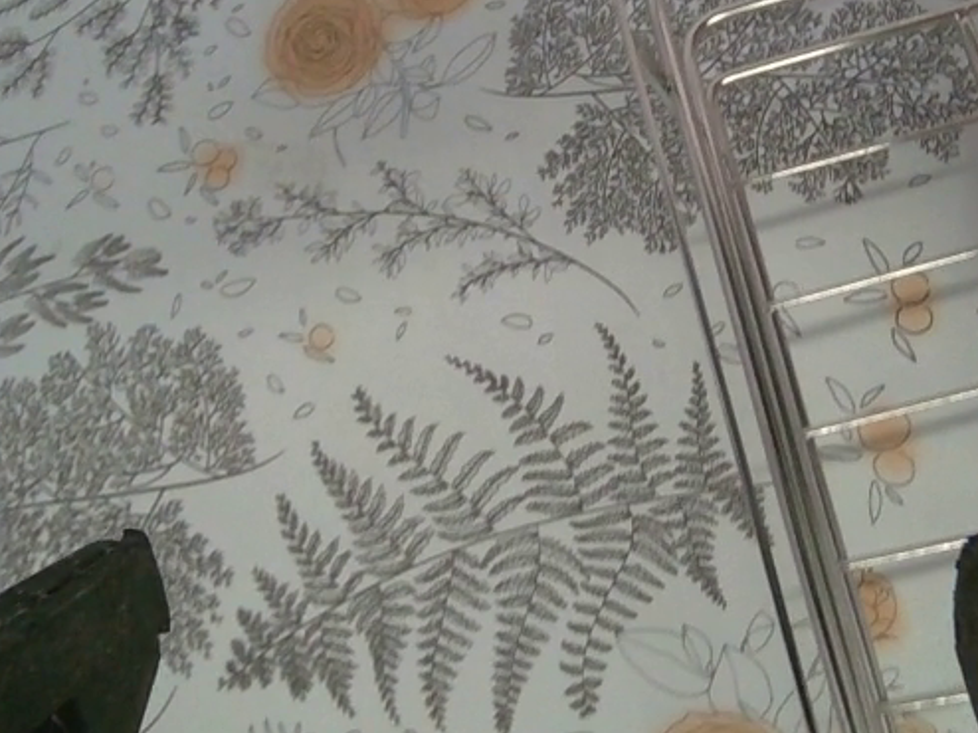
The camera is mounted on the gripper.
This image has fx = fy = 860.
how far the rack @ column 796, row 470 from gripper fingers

3.6 centimetres

